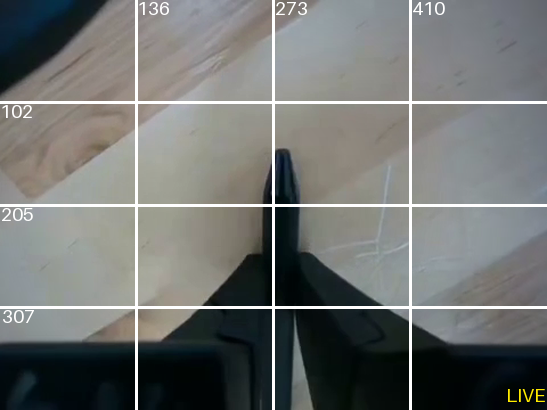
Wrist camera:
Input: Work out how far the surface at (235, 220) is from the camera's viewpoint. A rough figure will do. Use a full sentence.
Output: The z-distance from the camera to the surface at (235, 220) is 101 mm.
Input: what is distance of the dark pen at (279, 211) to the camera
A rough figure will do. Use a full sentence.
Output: The camera sees the dark pen at (279, 211) at a depth of 95 mm.
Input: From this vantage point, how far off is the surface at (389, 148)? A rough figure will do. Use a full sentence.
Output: Looking through the camera, the surface at (389, 148) is about 97 mm away.
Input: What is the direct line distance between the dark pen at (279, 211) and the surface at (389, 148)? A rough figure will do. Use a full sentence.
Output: The distance of the dark pen at (279, 211) from the surface at (389, 148) is about 32 mm.
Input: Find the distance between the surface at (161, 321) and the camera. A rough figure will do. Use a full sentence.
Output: The camera sees the surface at (161, 321) at a depth of 111 mm.
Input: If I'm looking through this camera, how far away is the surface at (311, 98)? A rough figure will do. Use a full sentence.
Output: The surface at (311, 98) has a depth from the camera of 92 mm.
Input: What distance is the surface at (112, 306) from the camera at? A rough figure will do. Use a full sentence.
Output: The distance between the lens and the surface at (112, 306) is 108 mm.
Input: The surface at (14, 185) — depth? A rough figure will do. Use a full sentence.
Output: In this image, the depth of the surface at (14, 185) is roughly 96 mm.
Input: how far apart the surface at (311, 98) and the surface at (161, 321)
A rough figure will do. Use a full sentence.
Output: distance from the surface at (311, 98) to the surface at (161, 321) is roughly 78 mm
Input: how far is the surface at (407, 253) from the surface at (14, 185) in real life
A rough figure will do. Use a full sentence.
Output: The 3D distance between the surface at (14, 185) and the surface at (407, 253) comes to 111 mm.
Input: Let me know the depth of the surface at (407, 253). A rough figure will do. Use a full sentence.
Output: Looking through the camera, the surface at (407, 253) is about 106 mm away.
